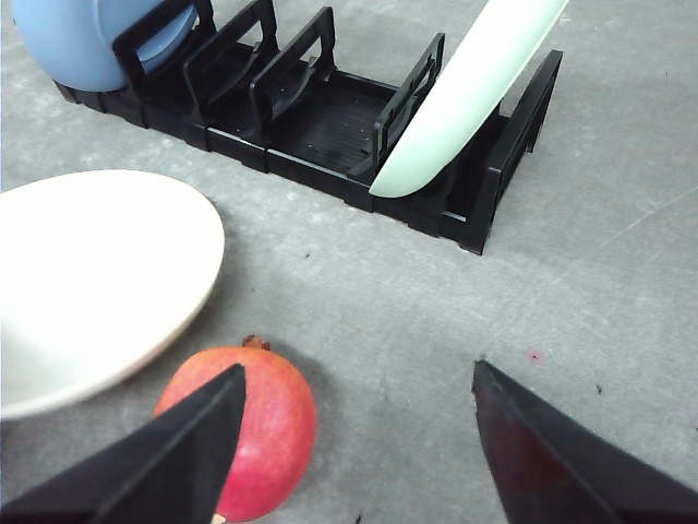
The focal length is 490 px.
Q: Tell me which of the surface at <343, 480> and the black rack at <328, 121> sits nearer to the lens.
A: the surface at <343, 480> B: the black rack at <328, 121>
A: A: the surface at <343, 480>
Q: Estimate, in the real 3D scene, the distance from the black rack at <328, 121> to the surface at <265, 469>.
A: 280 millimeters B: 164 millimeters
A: A: 280 millimeters
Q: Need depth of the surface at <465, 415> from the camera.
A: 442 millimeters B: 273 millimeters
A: B: 273 millimeters
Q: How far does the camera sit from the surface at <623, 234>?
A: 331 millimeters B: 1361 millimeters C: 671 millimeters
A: A: 331 millimeters
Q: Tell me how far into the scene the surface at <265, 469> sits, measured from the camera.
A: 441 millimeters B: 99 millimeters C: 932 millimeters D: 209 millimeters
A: D: 209 millimeters
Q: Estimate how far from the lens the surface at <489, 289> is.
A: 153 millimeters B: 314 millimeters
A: B: 314 millimeters
